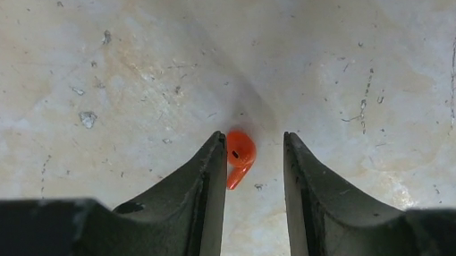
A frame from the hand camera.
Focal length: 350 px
1. What lateral correction lines the TCP up with the red earbud at (240, 156)?
left: 0.7 cm
